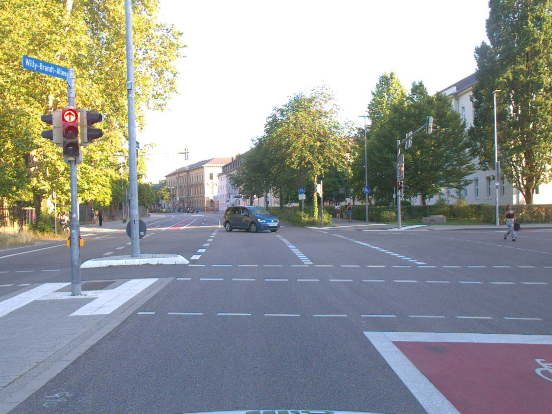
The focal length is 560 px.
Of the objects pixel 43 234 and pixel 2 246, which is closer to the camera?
pixel 2 246

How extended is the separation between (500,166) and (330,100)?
524 inches

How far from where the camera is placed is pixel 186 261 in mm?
15275

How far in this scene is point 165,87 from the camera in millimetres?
40565

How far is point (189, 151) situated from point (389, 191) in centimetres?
1809

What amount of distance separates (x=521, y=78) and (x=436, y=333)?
1471 inches

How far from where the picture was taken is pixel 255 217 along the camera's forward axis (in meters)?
34.0

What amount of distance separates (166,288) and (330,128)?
117 feet

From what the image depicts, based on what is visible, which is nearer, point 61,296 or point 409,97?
point 61,296

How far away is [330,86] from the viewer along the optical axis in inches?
1724

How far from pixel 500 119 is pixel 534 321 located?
119 feet

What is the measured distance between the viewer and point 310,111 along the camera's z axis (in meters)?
43.3

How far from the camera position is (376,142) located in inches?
1864

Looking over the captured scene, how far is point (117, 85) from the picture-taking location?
39.5 m

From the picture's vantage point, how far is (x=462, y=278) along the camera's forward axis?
12.5 m

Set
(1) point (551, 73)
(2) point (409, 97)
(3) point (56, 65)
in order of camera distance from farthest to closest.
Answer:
(2) point (409, 97)
(1) point (551, 73)
(3) point (56, 65)

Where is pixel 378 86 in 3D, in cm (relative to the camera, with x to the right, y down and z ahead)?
(1038, -1167, 5670)

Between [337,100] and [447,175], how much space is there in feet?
34.2

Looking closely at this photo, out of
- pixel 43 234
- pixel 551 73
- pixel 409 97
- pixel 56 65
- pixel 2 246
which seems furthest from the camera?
pixel 409 97

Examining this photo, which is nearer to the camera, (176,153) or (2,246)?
(2,246)

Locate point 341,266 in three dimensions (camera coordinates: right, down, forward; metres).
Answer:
(1.72, 1.50, 14.69)

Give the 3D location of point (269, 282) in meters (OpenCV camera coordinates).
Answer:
(-0.13, 1.50, 11.67)

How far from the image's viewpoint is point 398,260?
1649 centimetres
